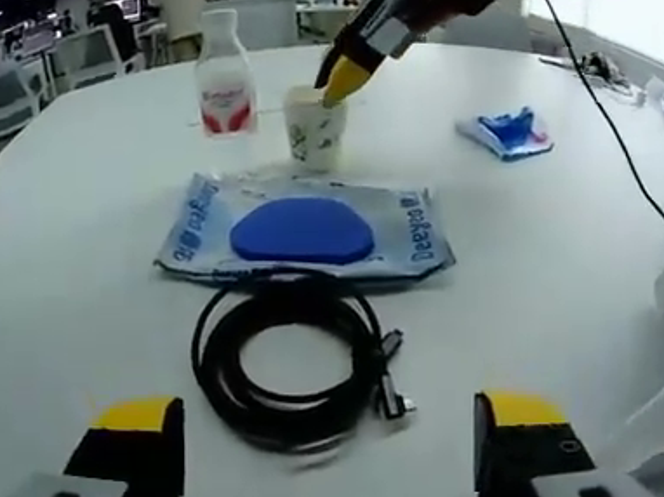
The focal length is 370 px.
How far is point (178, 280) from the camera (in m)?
0.26
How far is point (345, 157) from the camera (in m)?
0.42
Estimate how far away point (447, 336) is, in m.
0.22
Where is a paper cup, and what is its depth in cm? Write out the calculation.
Pixel: (315, 127)
Endpoints: (286, 126), (341, 134)
Size in the image = √((341 − 286)² + (134 − 126)²) = 56 px
True size ≈ 5.6 cm
Depth = focal length × true size ÷ size in the image = 370 × 5.6 ÷ 56 = 37.0 cm
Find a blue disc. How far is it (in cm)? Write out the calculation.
Pixel: (315, 231)
Endpoints: (232, 231), (371, 231)
Size in the image = 371 − 232 = 139 px
True size ≈ 11.0 cm
Depth = focal length × true size ÷ size in the image = 370 × 11.0 ÷ 139 = 29.3 cm
